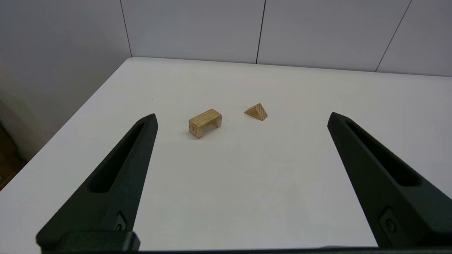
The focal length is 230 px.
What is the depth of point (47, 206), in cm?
30.3
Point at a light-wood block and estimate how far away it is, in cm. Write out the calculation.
Location: (209, 118)
Opposite edges: (189, 131), (220, 114)
Size in the image = √((220 - 189)² + (131 - 114)²) = 35 px
Real size ≈ 6.8 cm
Distance = focal length · real size / size in the image = 230 · 6.8 / 35 = 44.7 cm
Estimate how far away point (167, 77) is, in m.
0.615
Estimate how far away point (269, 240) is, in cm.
28.8
